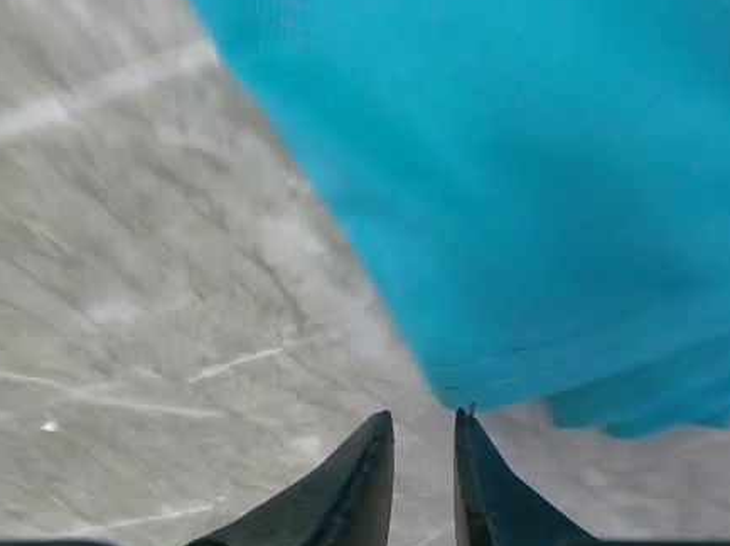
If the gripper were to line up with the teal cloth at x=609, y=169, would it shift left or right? right
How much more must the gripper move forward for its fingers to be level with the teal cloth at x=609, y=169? 4.7 cm
